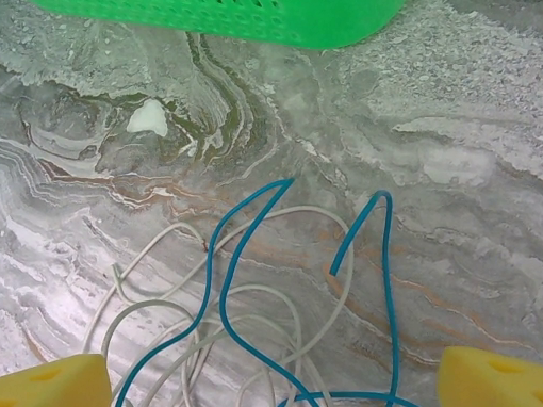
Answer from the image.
Prompt: how far is the green basket at [311, 2] away from the gripper tips
Roughly is fine.
Response: 0.11 meters

